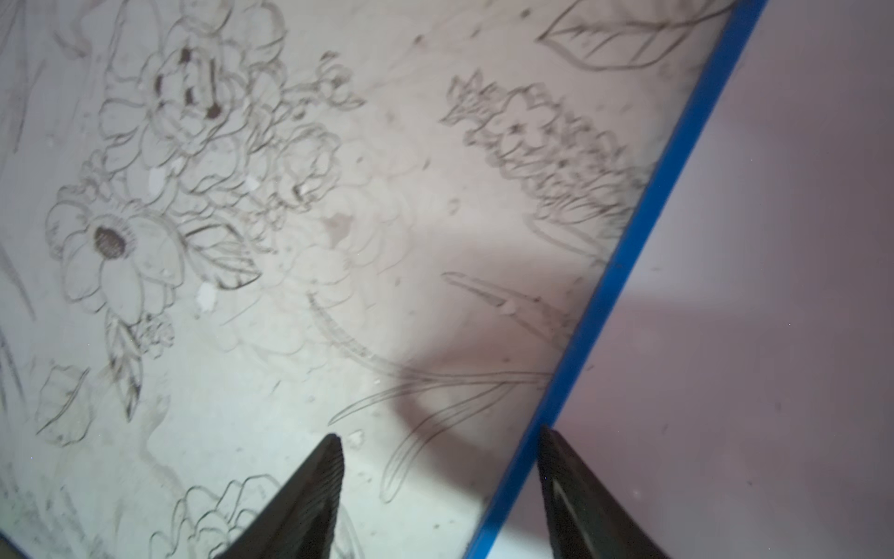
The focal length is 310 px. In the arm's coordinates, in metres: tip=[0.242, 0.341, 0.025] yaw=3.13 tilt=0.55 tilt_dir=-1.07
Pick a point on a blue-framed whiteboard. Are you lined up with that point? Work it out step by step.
Blue-framed whiteboard: pixel (706, 99)
Spot straight below the gripper: (454, 429)
Offset right in the picture ≈ 0.073 m
Offset up in the picture ≈ 0.097 m
Picture right, in the arm's axes = (cos(yaw), sin(yaw)) = (cos(3.13), sin(3.13)) = (-1.000, 0.012)
Picture up, in the arm's axes = (-sin(yaw), cos(yaw)) = (-0.012, -1.000)
Move = offset right * picture right + offset up * picture up = 0.073 * (-1.000, 0.012) + 0.097 * (-0.012, -1.000) = (-0.074, -0.096) m
New position = tip + move = (0.242, 0.341) + (-0.074, -0.096) = (0.168, 0.245) m
Length of the move = sqrt((-0.074)^2 + (-0.096)^2) = 0.121 m
Lined up (within 0.02 m)? 0.121 >= 0.02, so no
